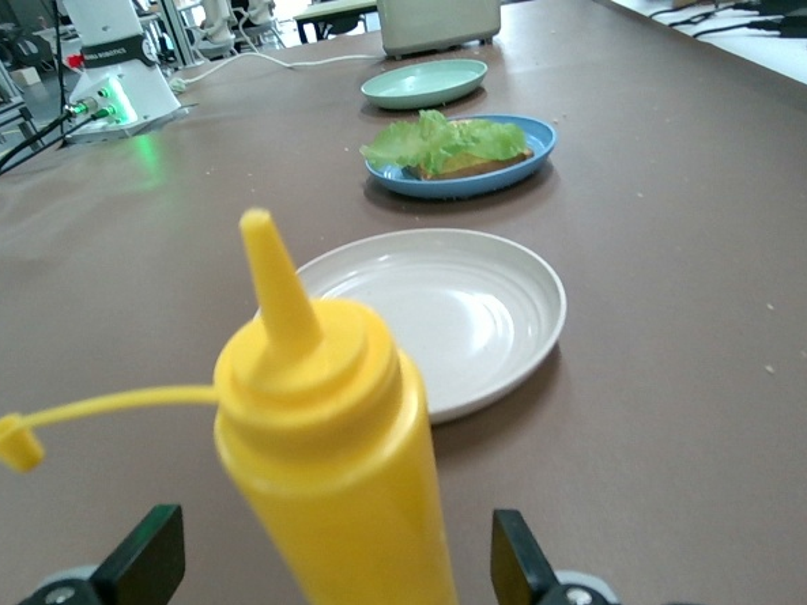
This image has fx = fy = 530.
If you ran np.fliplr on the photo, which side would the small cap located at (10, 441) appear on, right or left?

right

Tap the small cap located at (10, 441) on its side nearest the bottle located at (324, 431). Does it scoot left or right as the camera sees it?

left

